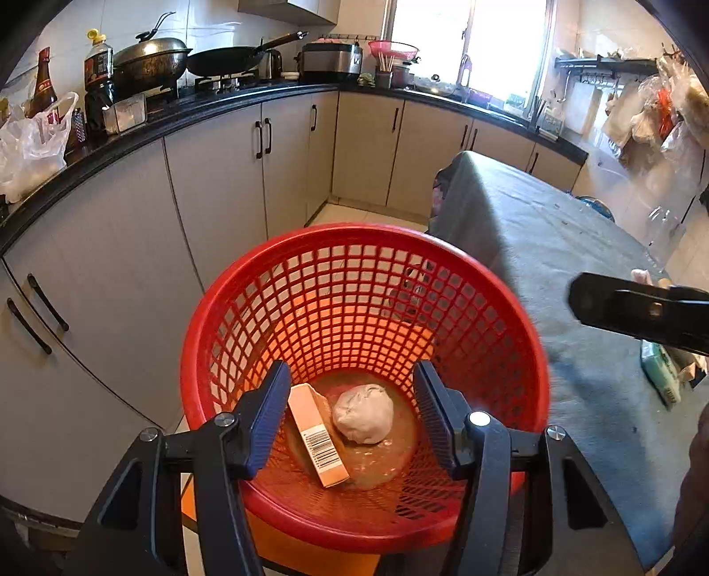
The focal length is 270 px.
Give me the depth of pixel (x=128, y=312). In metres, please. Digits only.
0.418

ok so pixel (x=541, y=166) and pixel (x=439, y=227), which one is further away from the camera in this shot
pixel (x=541, y=166)

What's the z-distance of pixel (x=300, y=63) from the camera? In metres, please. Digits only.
1.064

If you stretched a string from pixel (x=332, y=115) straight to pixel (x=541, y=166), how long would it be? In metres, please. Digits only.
1.162

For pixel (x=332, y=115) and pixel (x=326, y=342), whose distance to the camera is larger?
pixel (x=332, y=115)

